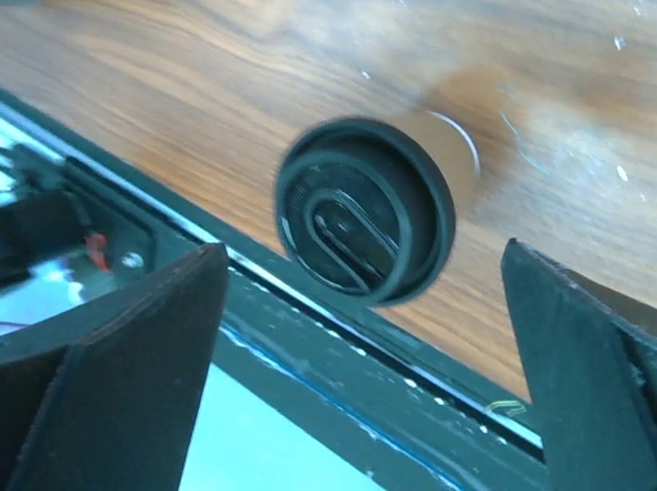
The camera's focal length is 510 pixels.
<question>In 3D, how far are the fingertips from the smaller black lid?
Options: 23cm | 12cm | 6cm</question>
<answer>6cm</answer>
